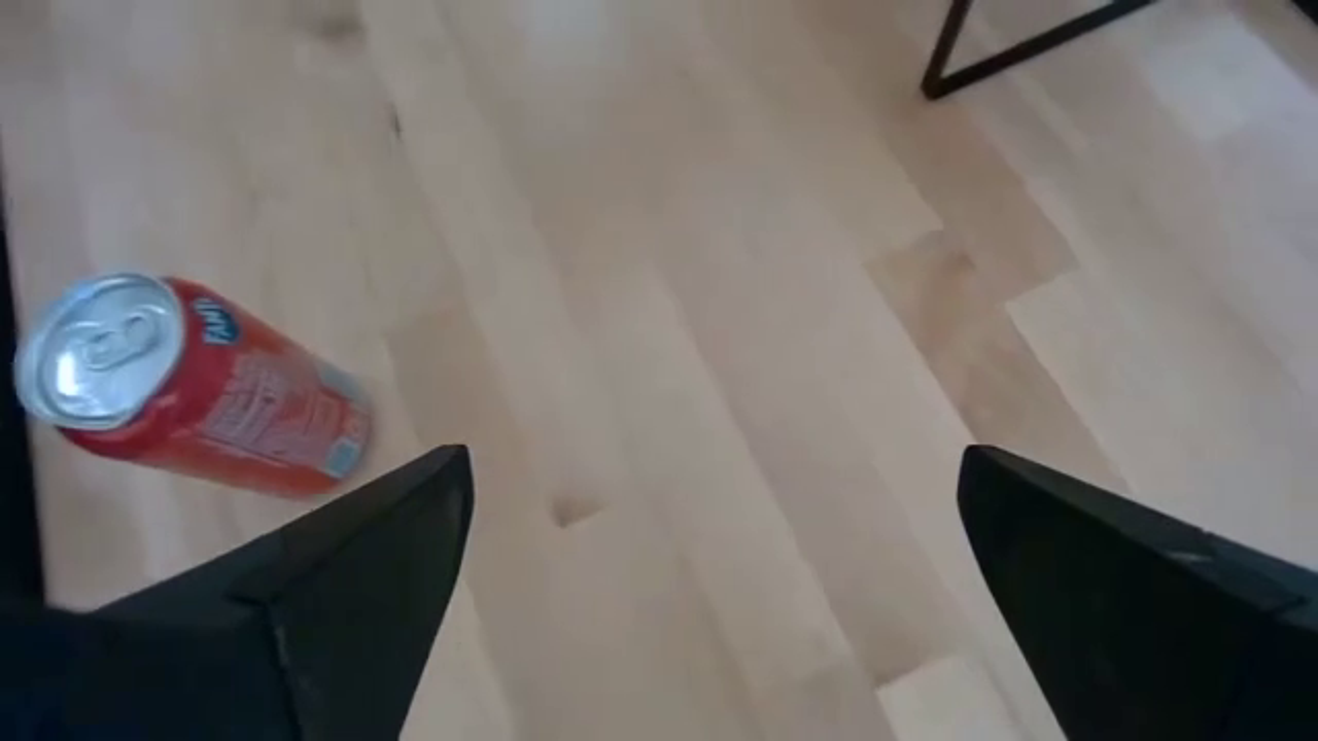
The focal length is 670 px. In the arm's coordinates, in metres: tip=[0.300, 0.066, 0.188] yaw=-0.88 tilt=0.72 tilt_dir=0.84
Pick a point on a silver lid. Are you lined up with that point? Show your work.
Silver lid: at (103, 346)
Where the gripper would land if lowered straight down: (745, 568)
Error right in the image ≈ -0.201 m
Error up in the image ≈ 0.061 m
Image right, in the arm's axes = (cos(yaw), sin(yaw)) = (cos(-0.88), sin(-0.88)) = (0.637, -0.771)
Image up, in the arm's axes = (-sin(yaw), cos(yaw)) = (0.771, 0.637)
Move = error right × image right + error up × image up = -0.201 × (0.637, -0.771) + 0.061 × (0.771, 0.637) = (-0.081, 0.194) m
New position = tip + move = (0.300, 0.066) + (-0.081, 0.194) = (0.219, 0.260) m
Length of the move = √((-0.081)² + 0.194²) = 0.210 m
Lined up (within 0.02 m)? 0.210 ≥ 0.02, so no
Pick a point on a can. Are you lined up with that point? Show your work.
Can: at (176, 387)
Where the gripper would land if lowered straight down: (745, 568)
Error right in the image ≈ -0.178 m
Error up in the image ≈ 0.048 m
Image right, in the arm's axes = (cos(yaw), sin(yaw)) = (cos(-0.88), sin(-0.88)) = (0.637, -0.771)
Image up, in the arm's axes = (-sin(yaw), cos(yaw)) = (0.771, 0.637)
Move = error right × image right + error up × image up = -0.178 × (0.637, -0.771) + 0.048 × (0.771, 0.637) = (-0.076, 0.168) m
New position = tip + move = (0.300, 0.066) + (-0.076, 0.168) = (0.224, 0.234) m
Length of the move = √((-0.076)² + 0.168²) = 0.184 m
Lined up (within 0.02 m)? 0.184 ≥ 0.02, so no
